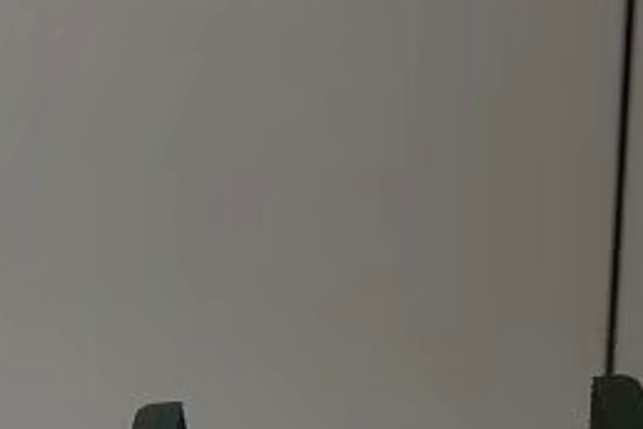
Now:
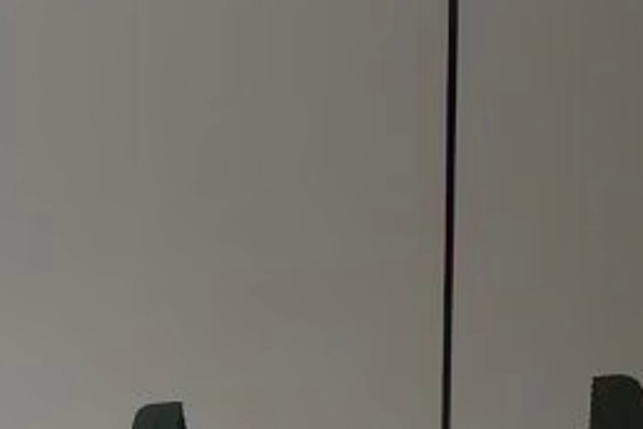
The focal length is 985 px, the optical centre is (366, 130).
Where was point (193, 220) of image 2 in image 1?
[341, 330]
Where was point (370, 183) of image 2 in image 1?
[531, 299]
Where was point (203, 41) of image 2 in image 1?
[360, 148]
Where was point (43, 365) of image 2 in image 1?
out of view
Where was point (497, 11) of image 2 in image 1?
out of view
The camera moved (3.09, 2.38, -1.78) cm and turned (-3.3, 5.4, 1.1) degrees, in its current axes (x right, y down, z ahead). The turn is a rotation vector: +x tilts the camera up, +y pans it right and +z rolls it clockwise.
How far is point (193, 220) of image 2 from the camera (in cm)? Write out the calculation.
Match in image 1: (341, 330)
Lens distortion: small
Corrected for the turn = (341, 330) rotated by (3.3, -5.4, -1.1) degrees = (252, 274)
Shift in x = 252 - 193 = 59 px
Pixels from centre = 252 - 366 = -114 px
Depth = (focal length · move right - pixels from centre · move ahead) / shift = (985 · 3.09 - (-114) · (-1.78)) / 59 = (3043.65 - 202.92) / 59 = 2840.73 / 59 = 48.1 cm
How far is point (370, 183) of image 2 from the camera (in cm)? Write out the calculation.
Match in image 1: (531, 299)
Lens distortion: small
Corrected for the turn = (531, 299) rotated by (3.3, -5.4, -1.1) degrees = (438, 237)
Shift in x = 438 - 370 = 68 px
Pixels from centre = 438 - 366 = 72 px
Depth = (focal length · move right - pixels from centre · move ahead) / shift = (985 · 3.09 - 72 · (-1.78)) / 68 = (3043.65 - (-128.16)) / 68 = 3171.81 / 68 = 46.6 cm
